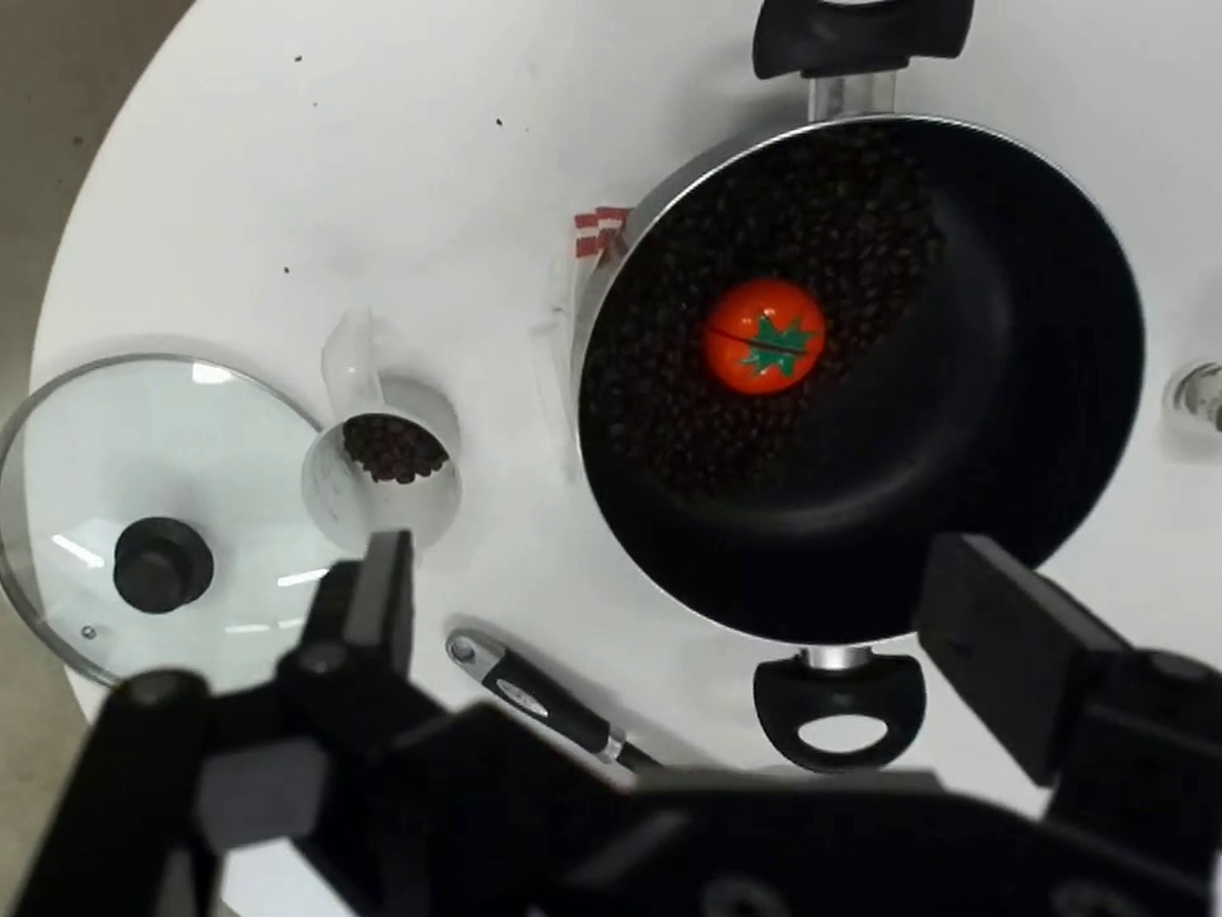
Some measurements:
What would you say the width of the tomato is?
Around 63 millimetres
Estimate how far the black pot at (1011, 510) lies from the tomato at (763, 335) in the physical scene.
Around 146 millimetres
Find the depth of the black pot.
Around 443 millimetres
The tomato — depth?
Around 495 millimetres
